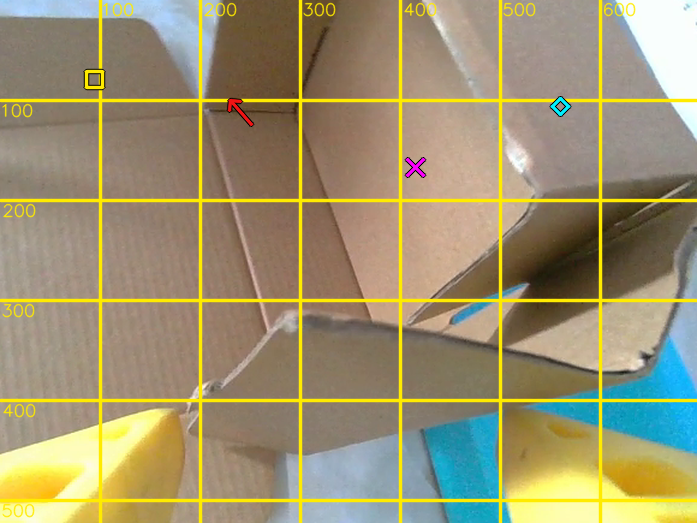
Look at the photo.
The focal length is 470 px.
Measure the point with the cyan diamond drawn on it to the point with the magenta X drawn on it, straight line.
0.084 m
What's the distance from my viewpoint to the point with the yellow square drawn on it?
That's 0.230 m.
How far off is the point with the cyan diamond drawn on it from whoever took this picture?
I'd estimate 0.094 m.
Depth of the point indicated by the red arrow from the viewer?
Its depth is about 0.240 m.
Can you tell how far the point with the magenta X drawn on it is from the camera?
Its depth is about 0.176 m.
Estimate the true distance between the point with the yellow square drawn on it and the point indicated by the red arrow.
0.067 m or so.
